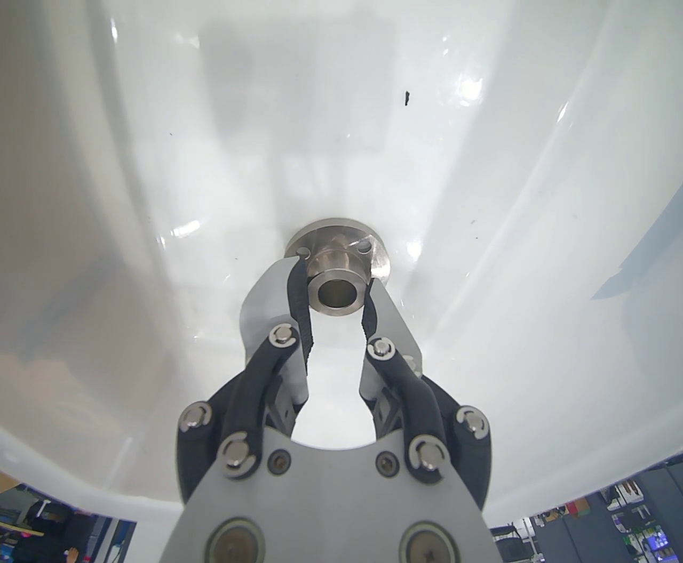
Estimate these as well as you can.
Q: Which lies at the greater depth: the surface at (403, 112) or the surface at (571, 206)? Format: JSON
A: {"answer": "surface at (571, 206)"}
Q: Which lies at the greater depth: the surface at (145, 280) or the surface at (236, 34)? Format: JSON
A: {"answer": "surface at (145, 280)"}
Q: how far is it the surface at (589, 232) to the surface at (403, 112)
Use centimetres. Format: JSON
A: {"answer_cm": 12}
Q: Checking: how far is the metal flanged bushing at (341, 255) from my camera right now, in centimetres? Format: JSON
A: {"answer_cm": 12}
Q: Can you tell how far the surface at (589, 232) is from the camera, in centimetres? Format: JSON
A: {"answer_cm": 13}
